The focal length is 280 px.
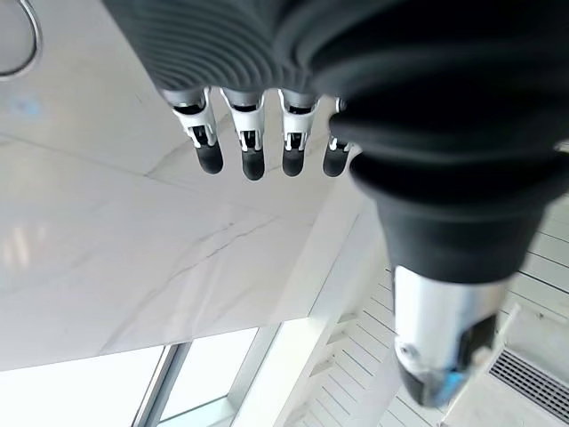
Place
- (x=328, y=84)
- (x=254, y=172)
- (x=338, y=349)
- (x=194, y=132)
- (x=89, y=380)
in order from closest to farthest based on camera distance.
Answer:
(x=328, y=84) < (x=194, y=132) < (x=254, y=172) < (x=89, y=380) < (x=338, y=349)

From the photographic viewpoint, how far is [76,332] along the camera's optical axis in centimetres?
104.5

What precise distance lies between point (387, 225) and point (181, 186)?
109.8 cm

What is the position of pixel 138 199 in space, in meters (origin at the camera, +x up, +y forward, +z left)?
(0.106, 0.974, 0.540)

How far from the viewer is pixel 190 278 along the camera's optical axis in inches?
50.81

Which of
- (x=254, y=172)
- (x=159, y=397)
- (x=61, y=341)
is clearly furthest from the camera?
(x=159, y=397)

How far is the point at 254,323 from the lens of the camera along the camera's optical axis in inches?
71.01

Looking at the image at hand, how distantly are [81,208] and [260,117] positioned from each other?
967 millimetres

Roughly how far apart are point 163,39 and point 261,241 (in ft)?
4.677

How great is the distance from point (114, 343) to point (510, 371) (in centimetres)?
176.4

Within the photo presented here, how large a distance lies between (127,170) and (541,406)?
191.0 centimetres

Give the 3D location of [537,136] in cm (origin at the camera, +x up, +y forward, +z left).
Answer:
(1.4, 4.2, -3.7)

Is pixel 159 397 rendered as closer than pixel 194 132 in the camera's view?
No

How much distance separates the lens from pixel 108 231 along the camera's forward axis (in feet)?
3.146

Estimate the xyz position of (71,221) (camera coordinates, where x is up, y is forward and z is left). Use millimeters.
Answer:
(25, 871, 693)

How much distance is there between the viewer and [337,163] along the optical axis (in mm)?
164

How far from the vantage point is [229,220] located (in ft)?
4.182

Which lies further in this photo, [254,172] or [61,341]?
[61,341]

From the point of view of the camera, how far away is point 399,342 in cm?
7.0

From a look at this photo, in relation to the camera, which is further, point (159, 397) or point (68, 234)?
point (159, 397)

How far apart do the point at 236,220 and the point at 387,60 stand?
1.283 meters

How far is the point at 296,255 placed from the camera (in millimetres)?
1757

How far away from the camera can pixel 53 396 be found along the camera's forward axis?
1.197 meters
